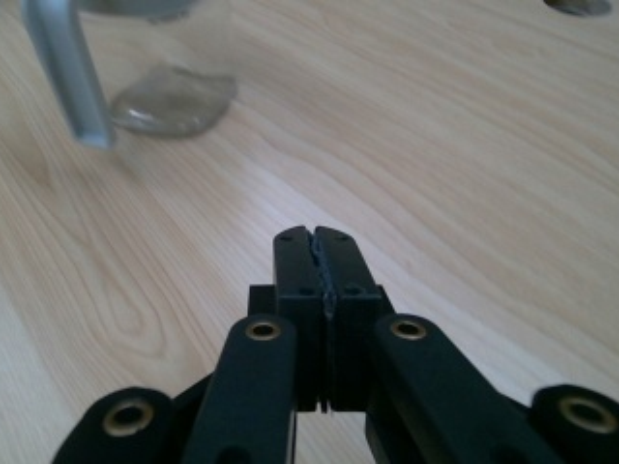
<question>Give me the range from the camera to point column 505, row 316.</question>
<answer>0.176 meters</answer>
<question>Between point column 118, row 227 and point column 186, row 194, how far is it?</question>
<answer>0.036 meters</answer>
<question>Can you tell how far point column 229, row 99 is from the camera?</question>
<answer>0.256 meters</answer>
